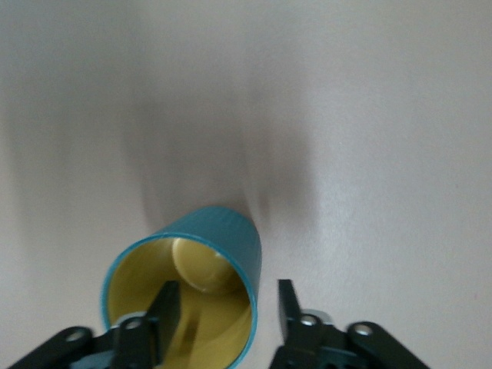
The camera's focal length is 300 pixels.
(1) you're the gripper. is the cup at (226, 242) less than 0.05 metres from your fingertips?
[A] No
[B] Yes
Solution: [B] Yes
